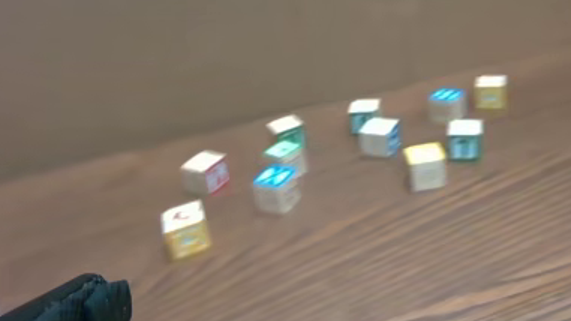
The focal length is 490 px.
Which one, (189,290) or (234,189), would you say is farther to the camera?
(234,189)

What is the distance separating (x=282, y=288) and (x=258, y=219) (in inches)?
3.72

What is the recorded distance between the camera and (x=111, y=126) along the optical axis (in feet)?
2.000

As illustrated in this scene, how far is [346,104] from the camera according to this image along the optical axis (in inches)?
25.18

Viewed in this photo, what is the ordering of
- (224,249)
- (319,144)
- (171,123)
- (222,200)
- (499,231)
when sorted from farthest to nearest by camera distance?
(171,123) > (319,144) > (222,200) > (224,249) > (499,231)

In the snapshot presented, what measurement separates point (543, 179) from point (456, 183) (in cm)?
7.8

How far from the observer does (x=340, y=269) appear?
0.374m

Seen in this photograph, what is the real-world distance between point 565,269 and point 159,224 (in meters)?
0.346

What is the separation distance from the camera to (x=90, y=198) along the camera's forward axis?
21.34 inches

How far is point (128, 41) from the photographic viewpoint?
56.7cm

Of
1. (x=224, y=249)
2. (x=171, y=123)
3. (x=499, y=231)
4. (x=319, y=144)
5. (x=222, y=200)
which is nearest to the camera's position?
(x=499, y=231)

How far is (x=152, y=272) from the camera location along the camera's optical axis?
0.413 metres

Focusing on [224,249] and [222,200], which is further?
[222,200]

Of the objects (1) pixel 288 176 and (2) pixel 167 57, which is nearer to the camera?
(1) pixel 288 176

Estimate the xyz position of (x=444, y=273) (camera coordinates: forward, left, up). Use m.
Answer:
(0.347, -0.116, -0.082)

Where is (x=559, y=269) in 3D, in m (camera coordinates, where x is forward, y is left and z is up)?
(0.326, -0.194, -0.078)

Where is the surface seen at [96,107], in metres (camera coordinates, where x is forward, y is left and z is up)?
(0.594, 0.216, 0.063)

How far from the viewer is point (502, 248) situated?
35.5 cm

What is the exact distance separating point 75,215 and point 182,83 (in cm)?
18.9

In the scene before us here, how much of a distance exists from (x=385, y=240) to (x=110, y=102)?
0.374m

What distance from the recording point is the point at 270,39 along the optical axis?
598mm

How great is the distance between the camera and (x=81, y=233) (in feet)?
1.595

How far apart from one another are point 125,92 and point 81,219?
16.2 cm
